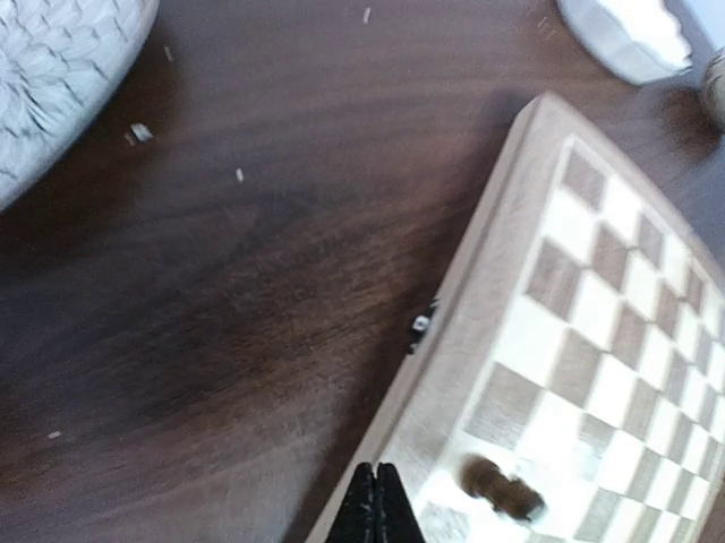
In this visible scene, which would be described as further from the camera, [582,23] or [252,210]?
[582,23]

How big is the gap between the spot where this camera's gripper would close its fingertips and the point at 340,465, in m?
0.06

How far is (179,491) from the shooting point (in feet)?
0.42

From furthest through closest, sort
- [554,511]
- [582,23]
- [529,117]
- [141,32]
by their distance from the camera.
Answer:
1. [582,23]
2. [529,117]
3. [554,511]
4. [141,32]

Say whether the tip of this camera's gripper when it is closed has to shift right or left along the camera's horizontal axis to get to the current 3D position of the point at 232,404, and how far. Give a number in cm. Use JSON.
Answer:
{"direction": "left", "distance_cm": 5.8}

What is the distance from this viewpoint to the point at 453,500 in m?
0.13

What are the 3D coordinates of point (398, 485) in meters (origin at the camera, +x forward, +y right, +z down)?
(0.079, 0.006, 0.047)

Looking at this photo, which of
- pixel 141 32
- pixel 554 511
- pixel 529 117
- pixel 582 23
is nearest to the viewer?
pixel 141 32

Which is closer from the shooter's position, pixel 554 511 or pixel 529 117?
pixel 554 511

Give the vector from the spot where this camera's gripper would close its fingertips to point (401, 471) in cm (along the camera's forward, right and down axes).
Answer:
(3.7, 0.9, 1.7)

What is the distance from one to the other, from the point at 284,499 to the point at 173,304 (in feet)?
0.31

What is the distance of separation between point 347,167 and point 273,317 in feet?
0.24

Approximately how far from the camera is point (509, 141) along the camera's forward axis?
0.573ft

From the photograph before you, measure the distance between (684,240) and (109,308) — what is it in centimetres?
32.4

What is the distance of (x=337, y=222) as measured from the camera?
16.2cm

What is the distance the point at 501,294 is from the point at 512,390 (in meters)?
0.04

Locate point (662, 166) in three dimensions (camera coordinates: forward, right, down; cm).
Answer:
(23.6, 23.0, -9.2)

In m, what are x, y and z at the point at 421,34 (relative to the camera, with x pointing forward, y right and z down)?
(0.190, 0.028, -0.145)

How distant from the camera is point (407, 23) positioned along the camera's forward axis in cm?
18.9

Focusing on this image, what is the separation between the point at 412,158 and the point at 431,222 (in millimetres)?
32

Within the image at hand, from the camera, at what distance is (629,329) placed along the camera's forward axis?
0.17m

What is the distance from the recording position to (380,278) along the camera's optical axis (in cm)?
16.3

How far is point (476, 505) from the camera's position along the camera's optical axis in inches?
5.32

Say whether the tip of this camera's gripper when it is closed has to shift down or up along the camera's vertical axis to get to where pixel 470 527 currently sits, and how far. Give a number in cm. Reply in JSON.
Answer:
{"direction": "down", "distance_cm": 4.9}

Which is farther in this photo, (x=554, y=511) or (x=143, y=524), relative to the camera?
(x=554, y=511)

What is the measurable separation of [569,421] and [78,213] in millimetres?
240

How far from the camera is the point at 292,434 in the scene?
14.5cm
